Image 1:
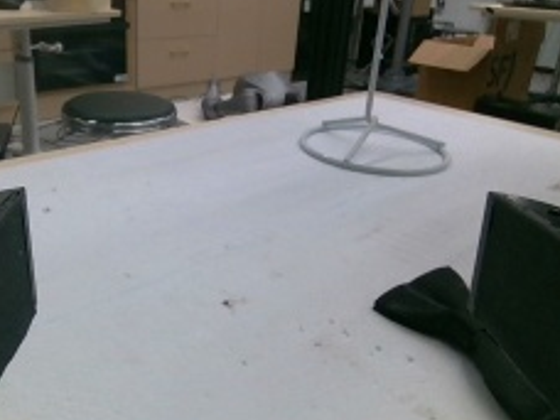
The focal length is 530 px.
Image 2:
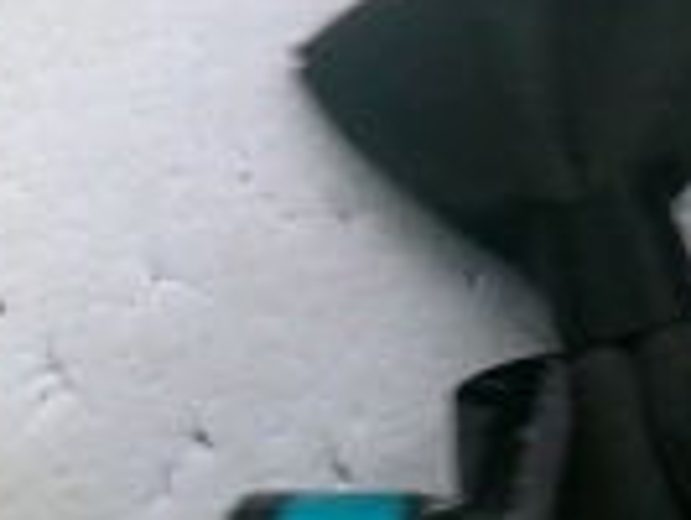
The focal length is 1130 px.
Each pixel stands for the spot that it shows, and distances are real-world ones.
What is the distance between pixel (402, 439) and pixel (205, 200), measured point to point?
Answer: 0.034 m
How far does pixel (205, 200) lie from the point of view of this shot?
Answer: 0.125 m
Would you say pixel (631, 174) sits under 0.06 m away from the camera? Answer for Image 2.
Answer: no
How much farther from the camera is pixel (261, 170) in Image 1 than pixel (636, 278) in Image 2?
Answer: 0.352 m
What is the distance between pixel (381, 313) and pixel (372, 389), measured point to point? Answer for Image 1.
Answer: 0.055 m
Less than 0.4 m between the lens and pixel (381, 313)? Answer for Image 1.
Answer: yes
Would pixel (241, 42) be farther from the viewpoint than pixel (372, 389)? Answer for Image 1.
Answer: yes
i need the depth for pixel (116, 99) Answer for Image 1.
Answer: 1.447 m
